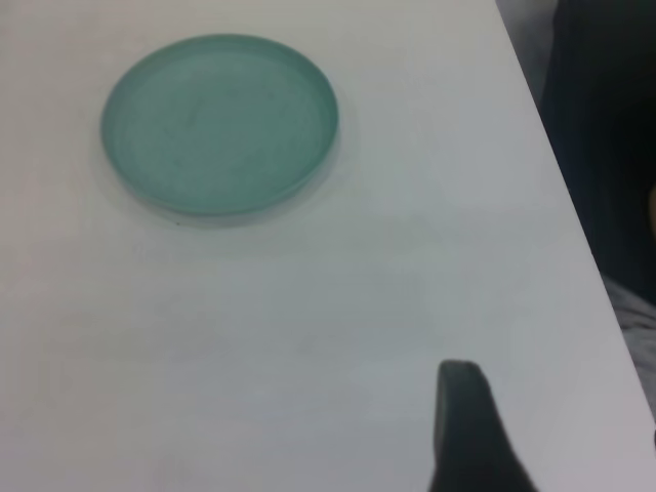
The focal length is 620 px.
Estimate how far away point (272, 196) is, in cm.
51.8
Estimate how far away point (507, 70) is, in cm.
60.8
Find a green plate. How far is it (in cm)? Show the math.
Pixel: (219, 123)
Opposite edges: (100, 125), (337, 125)
Span in pixels = 337 - 100 = 237 px
True span ≈ 20.6 cm
Depth = focal length × true span / span in pixels = 620 × 20.6 / 237 = 53.9 cm
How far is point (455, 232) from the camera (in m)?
0.511
